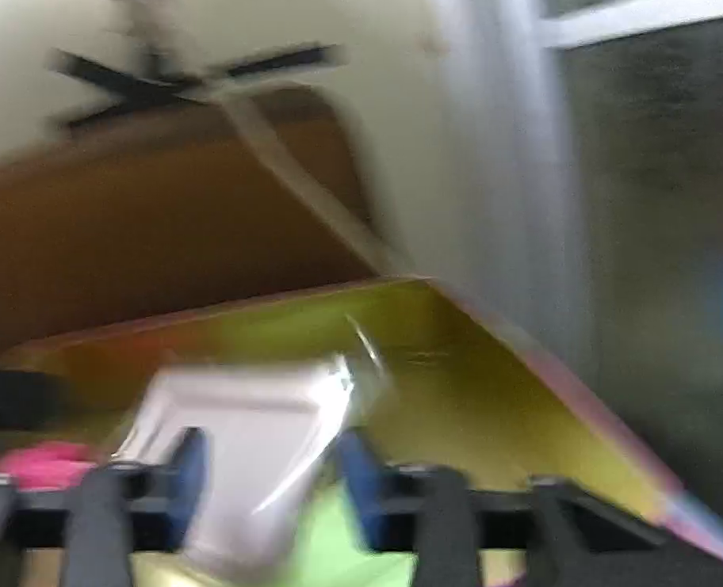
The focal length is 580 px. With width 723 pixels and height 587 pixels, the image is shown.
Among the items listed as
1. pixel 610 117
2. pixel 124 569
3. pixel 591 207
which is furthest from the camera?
pixel 591 207

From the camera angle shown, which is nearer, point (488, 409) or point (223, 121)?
point (488, 409)

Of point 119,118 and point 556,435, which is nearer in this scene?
point 556,435

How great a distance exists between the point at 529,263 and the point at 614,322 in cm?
9.4

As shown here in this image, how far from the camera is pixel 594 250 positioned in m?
0.45

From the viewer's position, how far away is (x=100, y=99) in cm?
40.3

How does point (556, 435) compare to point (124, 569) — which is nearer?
point (124, 569)

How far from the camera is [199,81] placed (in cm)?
42.0

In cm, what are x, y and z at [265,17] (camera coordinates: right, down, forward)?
(-7.0, -22.0, 43.2)

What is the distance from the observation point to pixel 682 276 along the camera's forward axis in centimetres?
36.1

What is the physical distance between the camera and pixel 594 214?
0.44 m

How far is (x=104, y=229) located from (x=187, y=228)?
6.1 cm

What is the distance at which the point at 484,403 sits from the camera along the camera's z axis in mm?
332

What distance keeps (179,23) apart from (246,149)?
0.390 ft

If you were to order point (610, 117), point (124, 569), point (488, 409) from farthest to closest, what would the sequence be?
point (610, 117)
point (488, 409)
point (124, 569)

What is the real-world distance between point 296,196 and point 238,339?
0.11m

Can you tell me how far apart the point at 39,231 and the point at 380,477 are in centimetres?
37.6

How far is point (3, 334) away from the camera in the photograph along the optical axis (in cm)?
38.3

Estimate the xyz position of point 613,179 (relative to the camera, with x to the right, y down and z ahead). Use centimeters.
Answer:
(18.7, -8.2, 40.2)

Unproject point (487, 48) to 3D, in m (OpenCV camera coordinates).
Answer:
(0.108, -0.198, 0.448)

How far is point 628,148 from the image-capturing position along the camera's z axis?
378 mm

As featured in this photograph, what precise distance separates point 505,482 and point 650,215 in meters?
0.22

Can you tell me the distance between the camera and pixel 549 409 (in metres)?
0.24
